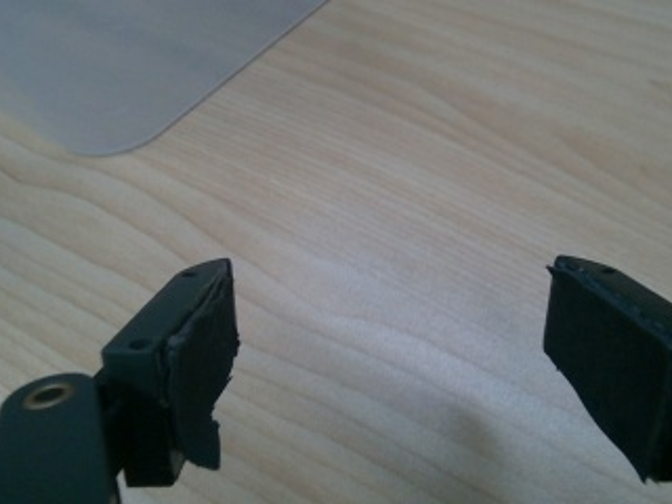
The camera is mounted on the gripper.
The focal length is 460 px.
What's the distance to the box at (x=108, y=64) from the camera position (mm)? 218
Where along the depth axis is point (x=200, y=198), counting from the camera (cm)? 17.0
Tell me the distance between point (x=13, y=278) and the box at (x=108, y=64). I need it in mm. 116
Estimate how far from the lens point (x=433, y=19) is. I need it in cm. 22.8
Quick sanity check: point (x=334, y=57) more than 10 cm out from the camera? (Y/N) Y
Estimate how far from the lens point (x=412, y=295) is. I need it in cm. 14.5
